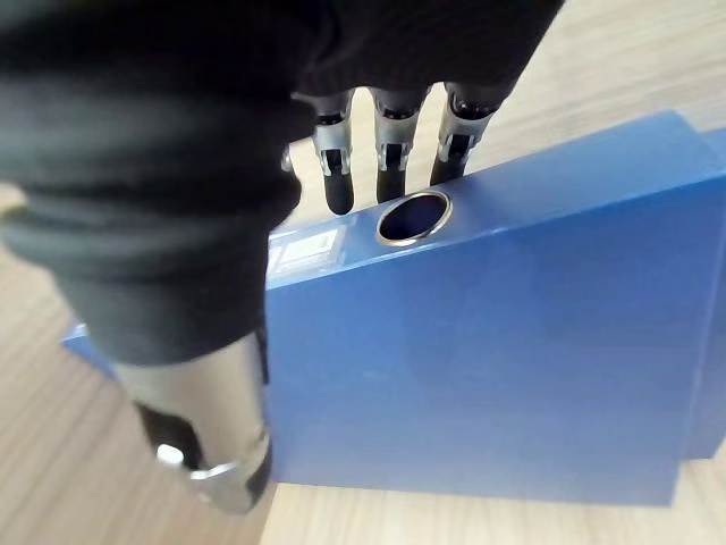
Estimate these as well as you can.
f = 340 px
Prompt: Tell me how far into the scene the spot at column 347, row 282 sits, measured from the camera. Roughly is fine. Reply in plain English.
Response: Somewhere near 5 in.

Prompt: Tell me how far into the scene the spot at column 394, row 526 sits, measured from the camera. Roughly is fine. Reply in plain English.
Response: Somewhere near 11 in.

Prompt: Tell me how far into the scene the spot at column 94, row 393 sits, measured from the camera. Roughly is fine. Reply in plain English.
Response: Somewhere near 9 in.

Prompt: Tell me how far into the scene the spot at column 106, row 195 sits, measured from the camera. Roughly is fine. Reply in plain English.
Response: Somewhere near 2 in.

